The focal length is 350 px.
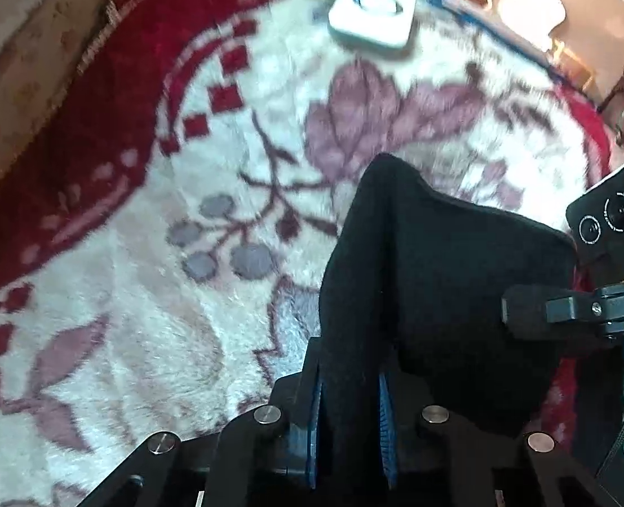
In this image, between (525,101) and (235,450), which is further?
(525,101)

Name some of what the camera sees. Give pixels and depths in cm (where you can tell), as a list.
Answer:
- white box [373, 18]: 21.4 cm
- floral blanket [138, 260]: 18.8 cm
- black pants [442, 288]

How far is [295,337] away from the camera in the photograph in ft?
0.57

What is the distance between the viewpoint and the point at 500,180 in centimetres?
21.9

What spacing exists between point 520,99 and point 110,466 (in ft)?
1.14

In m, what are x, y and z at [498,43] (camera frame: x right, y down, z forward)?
(0.192, -0.230, 0.282)

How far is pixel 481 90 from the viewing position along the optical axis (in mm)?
220

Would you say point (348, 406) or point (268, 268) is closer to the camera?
point (348, 406)

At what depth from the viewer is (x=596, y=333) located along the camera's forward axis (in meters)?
0.09

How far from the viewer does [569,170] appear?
21.2 cm

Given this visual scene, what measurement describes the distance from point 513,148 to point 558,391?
0.18 metres

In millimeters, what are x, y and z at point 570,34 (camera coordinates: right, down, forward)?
(2830, -2574, 2531)

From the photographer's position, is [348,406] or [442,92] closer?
[348,406]

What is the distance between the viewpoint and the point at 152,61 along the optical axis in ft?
0.78

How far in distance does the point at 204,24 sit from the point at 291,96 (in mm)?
106

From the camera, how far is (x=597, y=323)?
0.293 feet

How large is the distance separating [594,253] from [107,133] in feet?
1.21

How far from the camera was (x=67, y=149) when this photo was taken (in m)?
0.23
